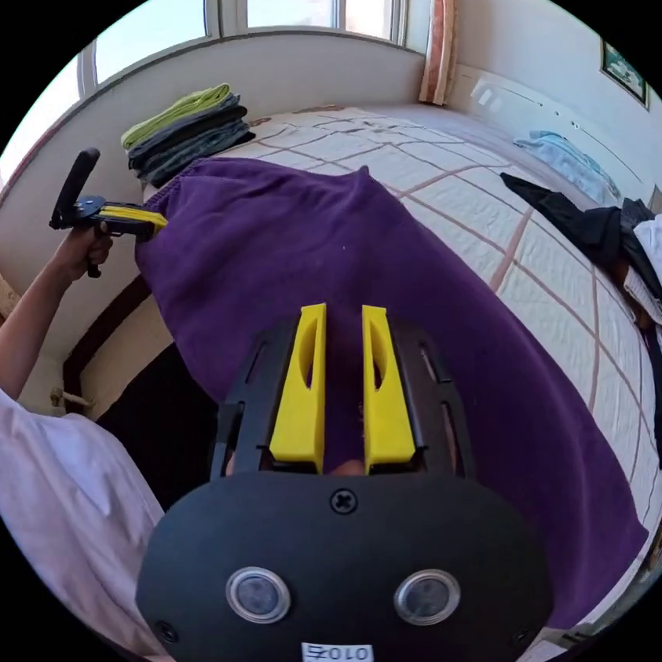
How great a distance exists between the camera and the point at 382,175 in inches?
11.73

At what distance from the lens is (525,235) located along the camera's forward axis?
0.231 metres

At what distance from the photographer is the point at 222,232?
0.200 m

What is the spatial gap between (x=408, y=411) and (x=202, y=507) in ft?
0.229

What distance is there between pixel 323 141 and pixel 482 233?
425mm

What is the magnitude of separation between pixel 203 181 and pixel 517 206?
52.9cm

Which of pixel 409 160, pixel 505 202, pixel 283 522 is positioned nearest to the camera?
pixel 283 522

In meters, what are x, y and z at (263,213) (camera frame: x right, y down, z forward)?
(-0.072, -0.123, 0.208)

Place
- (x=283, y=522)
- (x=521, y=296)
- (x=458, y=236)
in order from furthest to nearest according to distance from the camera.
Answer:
(x=458, y=236) > (x=521, y=296) > (x=283, y=522)

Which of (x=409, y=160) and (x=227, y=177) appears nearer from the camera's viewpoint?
(x=227, y=177)

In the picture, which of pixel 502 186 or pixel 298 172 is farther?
pixel 502 186

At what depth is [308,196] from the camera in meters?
0.215

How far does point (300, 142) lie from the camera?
0.416 m

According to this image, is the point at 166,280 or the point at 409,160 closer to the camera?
the point at 166,280

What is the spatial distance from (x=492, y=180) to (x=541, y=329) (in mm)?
392

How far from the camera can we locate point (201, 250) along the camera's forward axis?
0.642 feet

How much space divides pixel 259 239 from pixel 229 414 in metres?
0.173

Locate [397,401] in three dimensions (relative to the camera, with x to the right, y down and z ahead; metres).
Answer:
(0.023, 0.025, 0.072)

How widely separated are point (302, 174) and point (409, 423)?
11.54 inches

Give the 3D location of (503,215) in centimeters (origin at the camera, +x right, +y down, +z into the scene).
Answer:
(26.9, -18.8, 25.3)

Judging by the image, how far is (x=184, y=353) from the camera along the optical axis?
0.166 meters

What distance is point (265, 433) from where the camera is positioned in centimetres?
6.5

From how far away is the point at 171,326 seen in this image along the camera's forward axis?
0.177m
